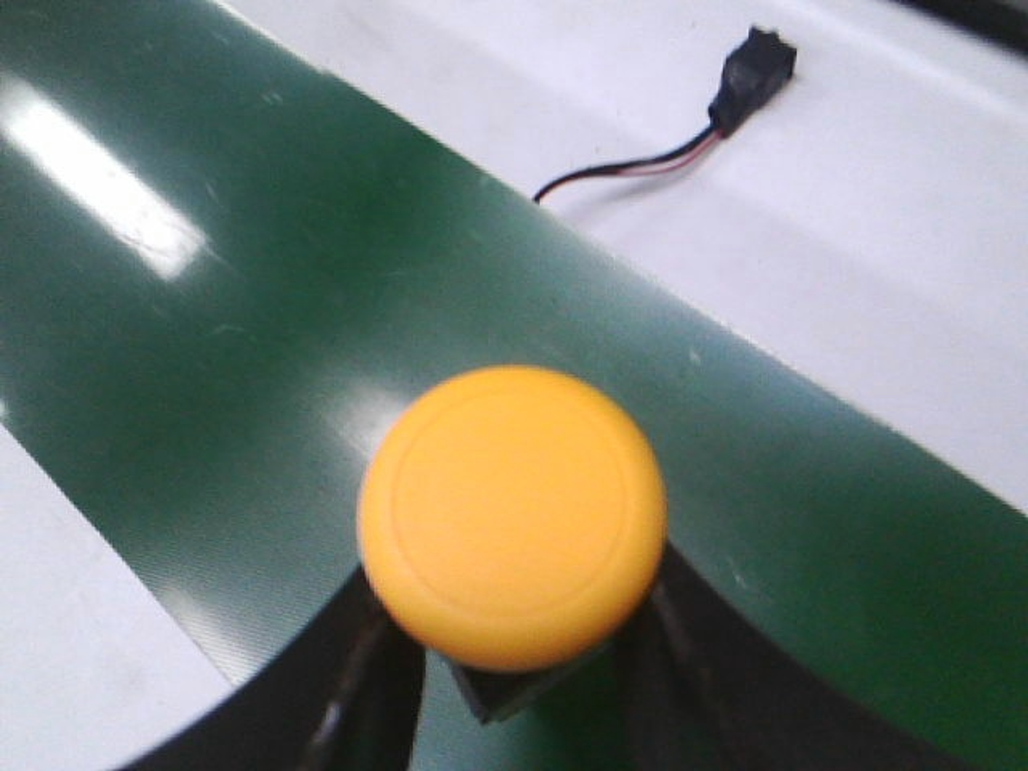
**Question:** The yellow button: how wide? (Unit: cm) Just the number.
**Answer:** 3.2

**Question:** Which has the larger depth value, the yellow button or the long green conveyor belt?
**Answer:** long green conveyor belt

